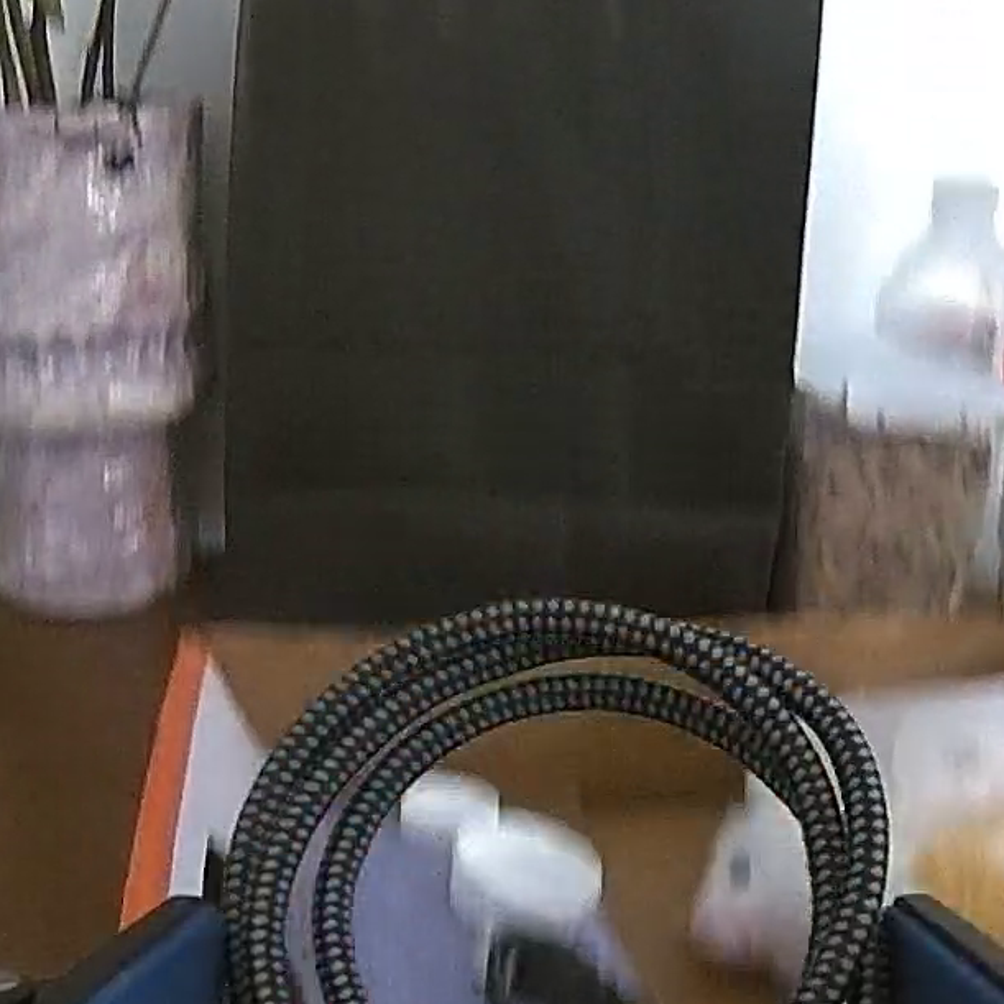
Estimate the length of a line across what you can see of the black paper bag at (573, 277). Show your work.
True span: about 25.0 cm
Endpoints: (226, 254), (797, 292)
Span in pixels = sqrt((797 - 226)^2 + (292 - 254)^2) = 572 px
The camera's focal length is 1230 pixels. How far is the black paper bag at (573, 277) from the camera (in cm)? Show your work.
Distance from the camera = focal length * true span / span in pixels = 1230 * 25.0 / 572 = 53.8 cm
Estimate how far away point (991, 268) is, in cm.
62.1
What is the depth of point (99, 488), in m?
0.550
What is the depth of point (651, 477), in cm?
55.5
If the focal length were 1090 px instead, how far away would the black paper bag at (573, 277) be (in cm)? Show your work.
Distance from the camera = focal length * true span / span in pixels = 1090 * 25.0 / 572 = 47.6 cm
